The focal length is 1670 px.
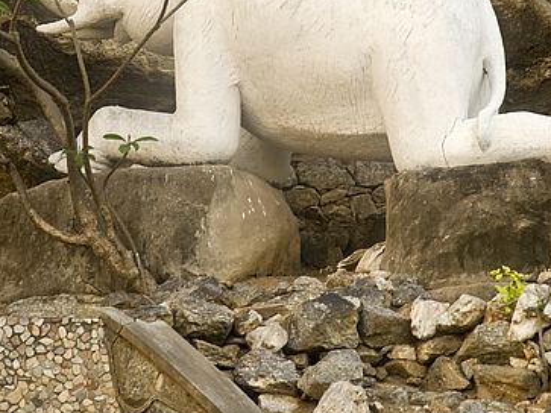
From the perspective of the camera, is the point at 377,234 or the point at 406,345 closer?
the point at 406,345

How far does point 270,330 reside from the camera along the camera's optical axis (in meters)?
5.42

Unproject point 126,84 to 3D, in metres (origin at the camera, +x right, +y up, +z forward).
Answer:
(-0.79, 0.65, 8.77)

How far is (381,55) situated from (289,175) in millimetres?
906

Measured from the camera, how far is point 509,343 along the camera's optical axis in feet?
17.3

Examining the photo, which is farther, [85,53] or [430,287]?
[85,53]

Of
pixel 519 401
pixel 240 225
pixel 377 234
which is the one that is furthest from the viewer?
pixel 377 234

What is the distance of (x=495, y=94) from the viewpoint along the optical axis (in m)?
6.64

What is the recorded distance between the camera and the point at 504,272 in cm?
579

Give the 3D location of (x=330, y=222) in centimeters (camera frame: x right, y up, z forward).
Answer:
(27, -8, 829)

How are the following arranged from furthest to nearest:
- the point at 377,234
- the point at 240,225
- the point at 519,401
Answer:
the point at 377,234
the point at 240,225
the point at 519,401

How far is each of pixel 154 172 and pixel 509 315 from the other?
1.59m

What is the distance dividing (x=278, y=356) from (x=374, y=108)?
1365 mm

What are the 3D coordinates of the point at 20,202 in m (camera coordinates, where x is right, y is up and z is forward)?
(-1.00, 0.01, 6.51)

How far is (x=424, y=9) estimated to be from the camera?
6.26 meters

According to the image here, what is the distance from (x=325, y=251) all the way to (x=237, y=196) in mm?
1420

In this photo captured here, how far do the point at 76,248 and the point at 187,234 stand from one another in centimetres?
44

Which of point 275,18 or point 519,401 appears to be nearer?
point 519,401

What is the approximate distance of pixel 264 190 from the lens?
639cm

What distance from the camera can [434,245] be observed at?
19.5 ft

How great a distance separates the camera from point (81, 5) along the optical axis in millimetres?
6656

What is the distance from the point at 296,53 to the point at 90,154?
89 cm

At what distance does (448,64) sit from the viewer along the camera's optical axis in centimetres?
623
